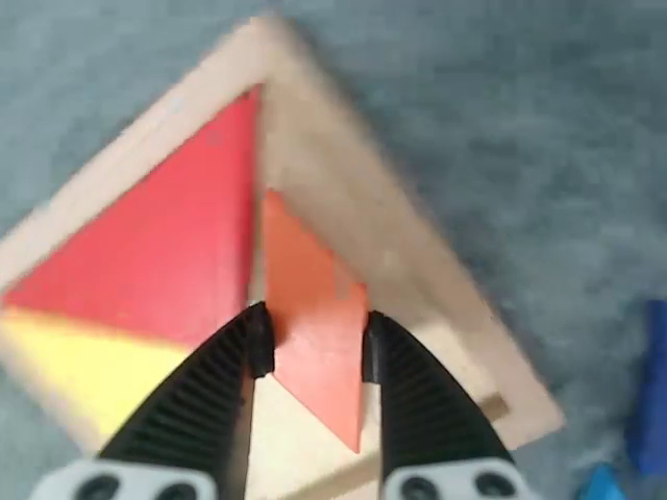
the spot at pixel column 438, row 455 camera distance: 3.2 inches.
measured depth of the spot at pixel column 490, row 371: 4.8 inches.
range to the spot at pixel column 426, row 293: 4.7 inches.
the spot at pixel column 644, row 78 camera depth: 3.8 inches.
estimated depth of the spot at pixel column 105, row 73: 4.5 inches.
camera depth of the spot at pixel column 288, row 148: 4.5 inches.
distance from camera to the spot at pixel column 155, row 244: 5.1 inches.
